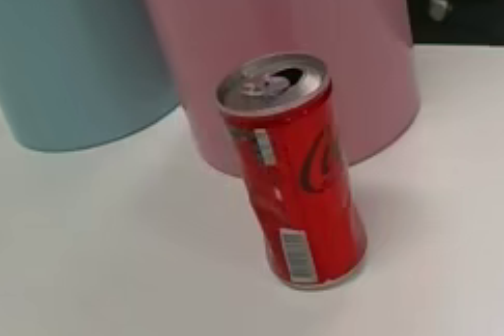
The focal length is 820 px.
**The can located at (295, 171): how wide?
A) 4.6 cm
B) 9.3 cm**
A

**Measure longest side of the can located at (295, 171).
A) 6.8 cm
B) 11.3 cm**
B

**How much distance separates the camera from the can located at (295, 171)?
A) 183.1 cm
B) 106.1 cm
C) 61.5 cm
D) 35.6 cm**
D

